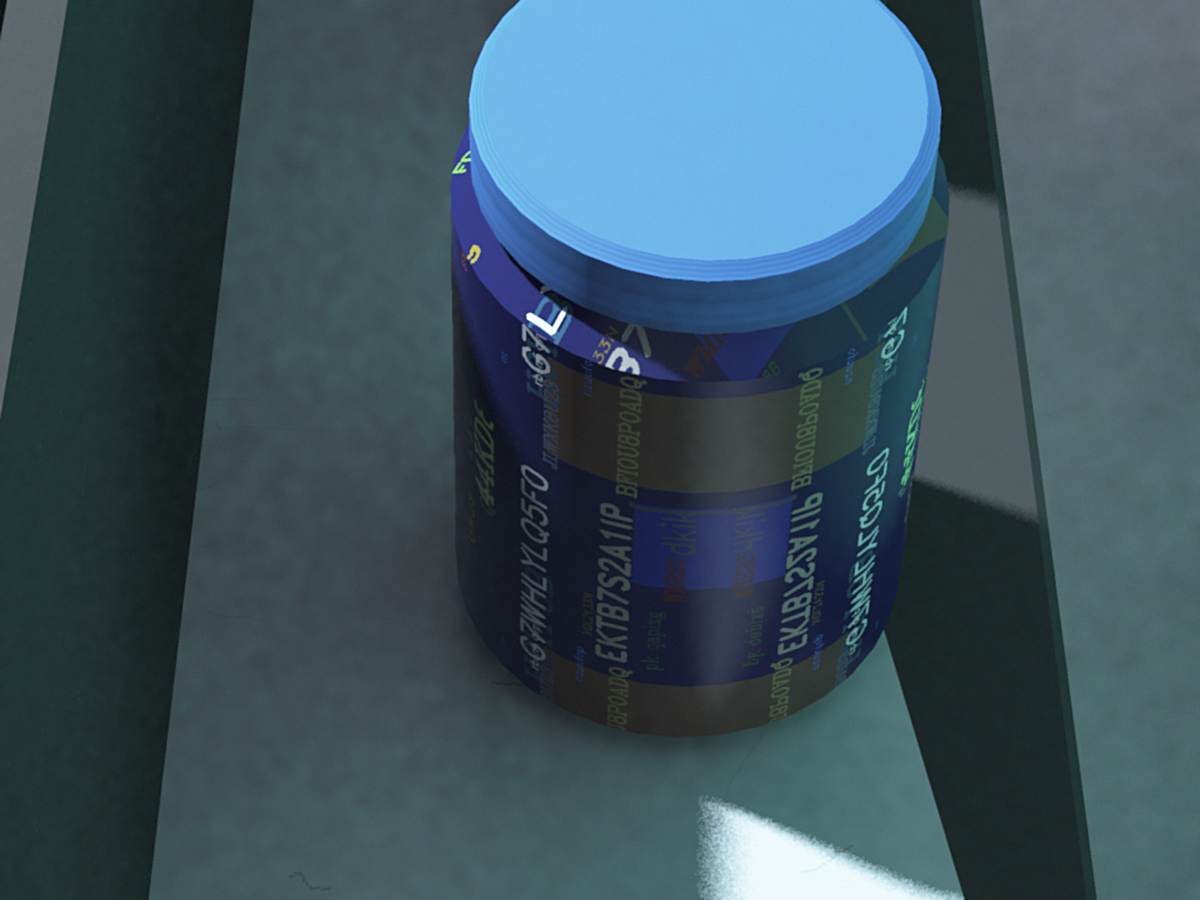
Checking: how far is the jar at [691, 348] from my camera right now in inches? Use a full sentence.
The jar at [691, 348] sits 20.5 inches from the camera.
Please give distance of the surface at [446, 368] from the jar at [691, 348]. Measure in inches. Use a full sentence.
A straight line from the surface at [446, 368] to the jar at [691, 348] would be 5.1 inches long.
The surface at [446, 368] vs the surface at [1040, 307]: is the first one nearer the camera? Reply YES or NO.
YES
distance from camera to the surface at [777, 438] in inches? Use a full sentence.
In this image, the depth of the surface at [777, 438] is roughly 21.0 inches.
